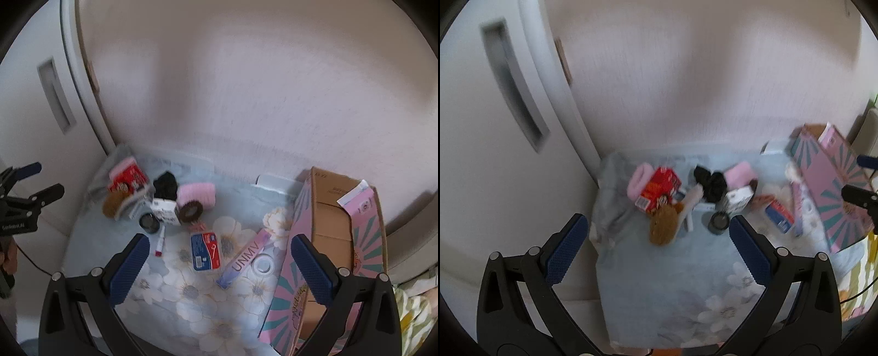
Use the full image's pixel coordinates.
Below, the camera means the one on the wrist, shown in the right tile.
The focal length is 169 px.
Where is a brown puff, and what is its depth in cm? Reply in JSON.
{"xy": [663, 229], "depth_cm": 26.8}
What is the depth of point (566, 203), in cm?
28.0
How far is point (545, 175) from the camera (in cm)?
22.9
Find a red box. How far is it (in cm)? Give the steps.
Position in the image: (659, 189)
Endpoints: (645, 212), (673, 170)
Apparent size = √((673 - 645)² + (212 - 170)²) = 50 px
True size ≈ 9.2 cm
Distance from the camera = focal length × true size / apparent size = 169 × 9.2 / 50 = 31.1 cm
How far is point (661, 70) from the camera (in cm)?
22.1
